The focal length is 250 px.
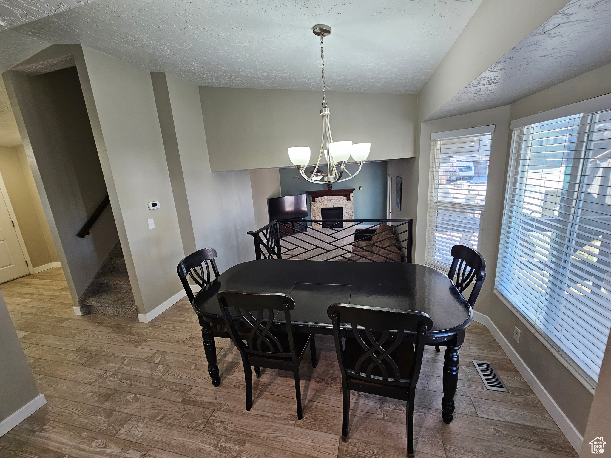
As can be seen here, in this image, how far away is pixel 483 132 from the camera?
2.32 m

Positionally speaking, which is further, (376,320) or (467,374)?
(467,374)

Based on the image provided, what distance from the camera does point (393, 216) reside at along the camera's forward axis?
214 inches

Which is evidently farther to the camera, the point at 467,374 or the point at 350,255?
the point at 350,255

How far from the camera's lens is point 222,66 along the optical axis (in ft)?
8.37

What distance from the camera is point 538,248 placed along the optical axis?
5.86 ft

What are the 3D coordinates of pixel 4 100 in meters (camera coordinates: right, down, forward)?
(-3.41, -1.46, 2.78)

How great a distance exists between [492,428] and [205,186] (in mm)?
3707

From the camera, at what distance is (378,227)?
5.65 meters

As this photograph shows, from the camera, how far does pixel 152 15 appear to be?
1.68m

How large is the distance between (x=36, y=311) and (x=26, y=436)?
235 centimetres

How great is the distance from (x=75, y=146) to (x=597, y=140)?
4819 millimetres

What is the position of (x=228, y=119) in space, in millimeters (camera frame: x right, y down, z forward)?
(-1056, -1507, 3369)

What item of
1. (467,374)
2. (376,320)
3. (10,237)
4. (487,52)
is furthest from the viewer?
(10,237)

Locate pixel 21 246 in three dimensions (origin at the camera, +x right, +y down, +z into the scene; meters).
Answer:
(-5.24, 0.33, 4.52)

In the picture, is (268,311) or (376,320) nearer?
(376,320)

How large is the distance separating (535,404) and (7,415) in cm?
357

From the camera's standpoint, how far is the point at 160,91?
9.41 feet

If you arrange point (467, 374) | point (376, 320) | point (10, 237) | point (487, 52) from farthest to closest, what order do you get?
point (10, 237), point (467, 374), point (487, 52), point (376, 320)

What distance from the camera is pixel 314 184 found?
373 inches

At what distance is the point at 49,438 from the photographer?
5.25ft

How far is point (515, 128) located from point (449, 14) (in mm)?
1084

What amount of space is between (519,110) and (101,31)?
342 cm
